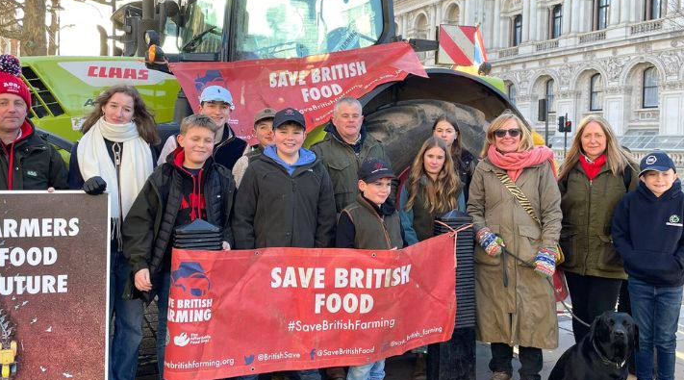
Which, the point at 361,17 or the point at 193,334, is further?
the point at 361,17

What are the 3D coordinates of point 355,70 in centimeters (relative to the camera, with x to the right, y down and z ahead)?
(10, -92, 488)

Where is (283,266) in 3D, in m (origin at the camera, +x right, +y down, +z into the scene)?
(-0.32, 0.42, 3.52)

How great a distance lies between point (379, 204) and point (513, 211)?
91 cm

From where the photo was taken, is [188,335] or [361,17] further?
[361,17]

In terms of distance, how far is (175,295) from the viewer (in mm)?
3265

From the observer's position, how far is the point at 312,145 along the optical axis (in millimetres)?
4347

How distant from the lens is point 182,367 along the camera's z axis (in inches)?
128

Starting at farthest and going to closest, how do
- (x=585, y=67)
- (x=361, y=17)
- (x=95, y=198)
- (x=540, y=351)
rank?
(x=585, y=67), (x=361, y=17), (x=540, y=351), (x=95, y=198)

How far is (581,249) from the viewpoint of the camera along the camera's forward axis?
4185 millimetres

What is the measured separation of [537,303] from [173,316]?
223 centimetres

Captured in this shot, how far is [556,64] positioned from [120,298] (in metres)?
42.9

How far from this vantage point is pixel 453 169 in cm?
418

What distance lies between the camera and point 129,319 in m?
3.60

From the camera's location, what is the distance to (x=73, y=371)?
3.20 meters

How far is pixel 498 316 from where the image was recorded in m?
4.08

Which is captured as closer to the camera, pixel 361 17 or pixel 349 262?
pixel 349 262

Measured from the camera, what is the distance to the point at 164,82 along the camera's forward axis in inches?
209

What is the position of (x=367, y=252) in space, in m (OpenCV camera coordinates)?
(0.14, 0.36, 3.66)

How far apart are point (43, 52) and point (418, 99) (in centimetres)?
1533

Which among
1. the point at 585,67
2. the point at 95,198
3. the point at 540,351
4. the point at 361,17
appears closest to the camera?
the point at 95,198

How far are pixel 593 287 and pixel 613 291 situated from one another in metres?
0.13

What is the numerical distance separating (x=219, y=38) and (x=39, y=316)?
2.47 metres
